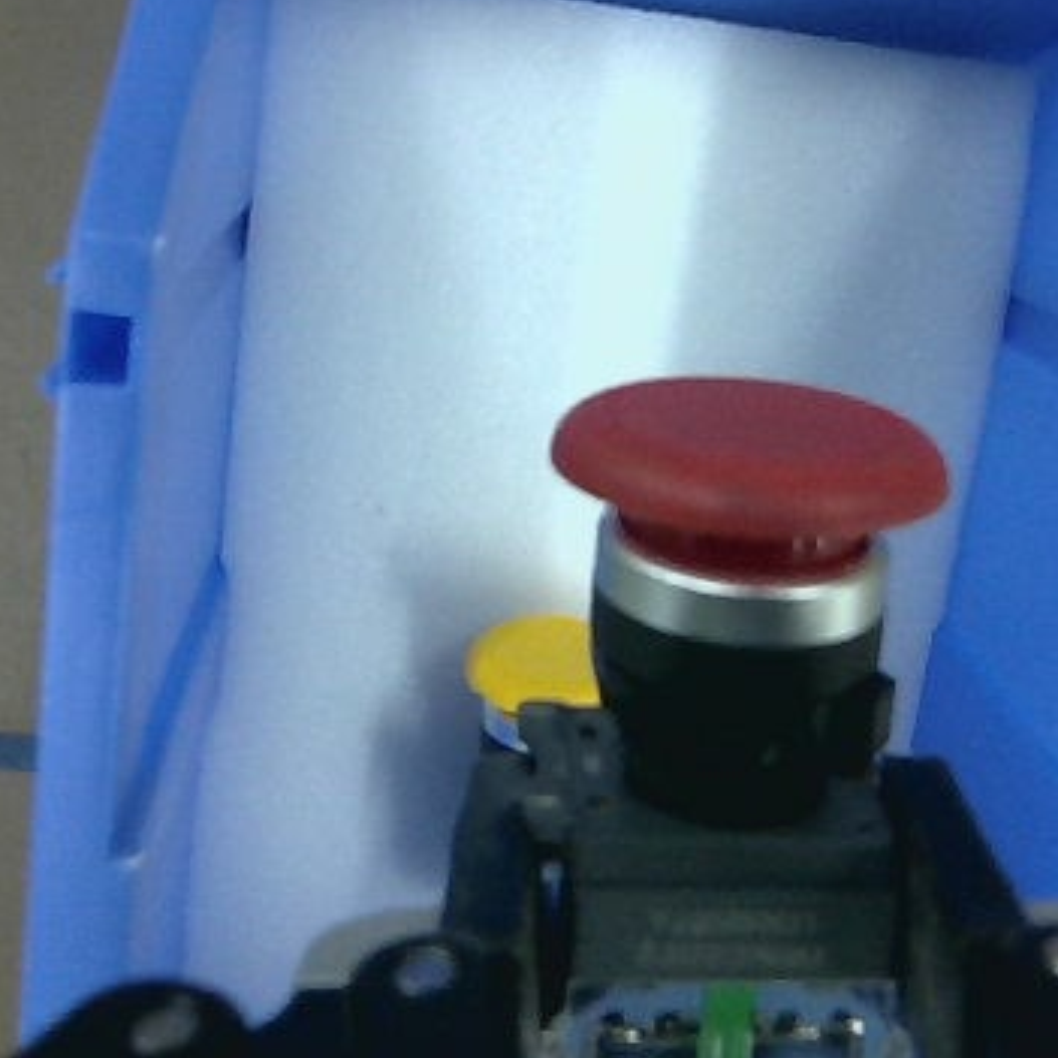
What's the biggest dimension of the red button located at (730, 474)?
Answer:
I make the red button located at (730, 474) about 41 millimetres.
